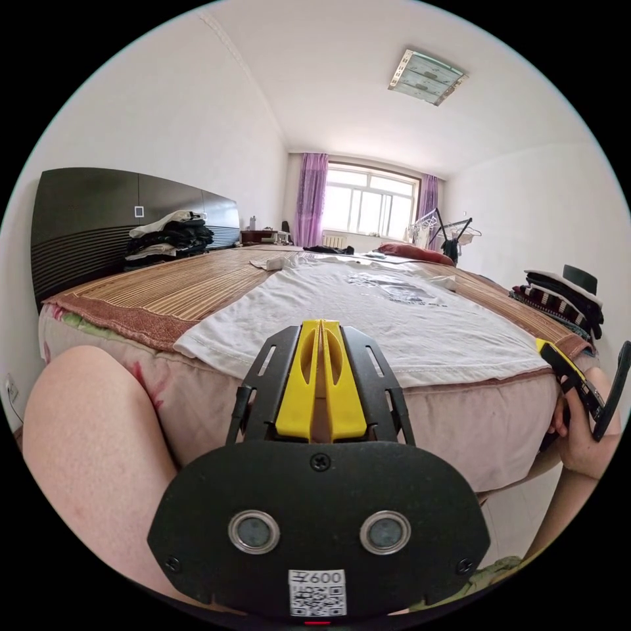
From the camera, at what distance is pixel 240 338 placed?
0.627 feet

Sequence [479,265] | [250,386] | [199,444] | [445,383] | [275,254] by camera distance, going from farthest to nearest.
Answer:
1. [479,265]
2. [275,254]
3. [445,383]
4. [199,444]
5. [250,386]

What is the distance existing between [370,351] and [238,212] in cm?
274.9

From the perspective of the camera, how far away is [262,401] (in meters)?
0.07

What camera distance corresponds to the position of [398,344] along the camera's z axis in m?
0.21

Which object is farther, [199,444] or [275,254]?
[275,254]

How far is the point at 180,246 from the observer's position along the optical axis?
720mm

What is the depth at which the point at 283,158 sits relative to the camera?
9.931ft

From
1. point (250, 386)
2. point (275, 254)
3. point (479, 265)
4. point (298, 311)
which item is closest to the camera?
point (250, 386)

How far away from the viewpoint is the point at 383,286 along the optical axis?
51.8 cm

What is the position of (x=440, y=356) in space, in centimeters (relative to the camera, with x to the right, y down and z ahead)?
(14.3, 4.1, 18.9)

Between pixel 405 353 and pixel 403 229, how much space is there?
15.355 ft

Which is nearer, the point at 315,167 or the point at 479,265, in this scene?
the point at 479,265

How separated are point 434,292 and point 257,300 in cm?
54.0

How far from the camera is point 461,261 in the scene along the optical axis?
283.0cm

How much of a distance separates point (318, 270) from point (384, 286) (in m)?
0.24

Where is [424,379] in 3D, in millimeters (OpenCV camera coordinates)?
(98, 54, 152)

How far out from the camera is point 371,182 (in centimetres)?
352.6

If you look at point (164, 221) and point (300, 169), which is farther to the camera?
point (300, 169)

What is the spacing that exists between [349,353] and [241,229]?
2779 mm

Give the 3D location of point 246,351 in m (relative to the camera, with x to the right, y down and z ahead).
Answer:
(-0.068, 0.029, 0.170)

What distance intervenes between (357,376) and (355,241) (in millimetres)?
4373

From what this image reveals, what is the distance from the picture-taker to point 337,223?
154.90 inches
